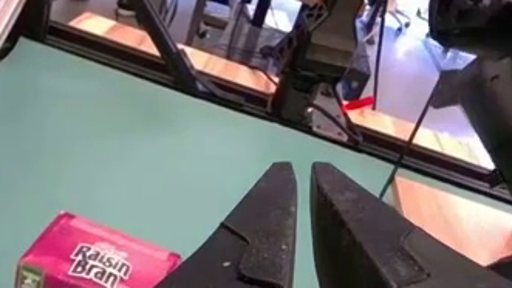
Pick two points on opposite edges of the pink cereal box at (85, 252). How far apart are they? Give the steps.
Actual span ≈ 7.4 cm
Edge pixels: (25, 252), (174, 252)
Span in the image = 174 - 25 = 149 px
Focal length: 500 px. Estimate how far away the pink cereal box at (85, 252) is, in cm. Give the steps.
Distance = focal length * actual span / span in the image = 500 * 7.4 / 149 = 24.8 cm
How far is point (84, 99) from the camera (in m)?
0.595
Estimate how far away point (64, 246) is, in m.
0.254
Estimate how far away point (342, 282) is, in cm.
8.2
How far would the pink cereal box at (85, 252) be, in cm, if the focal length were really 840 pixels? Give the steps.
Distance = focal length * actual span / span in the image = 840 * 7.4 / 149 = 41.7 cm
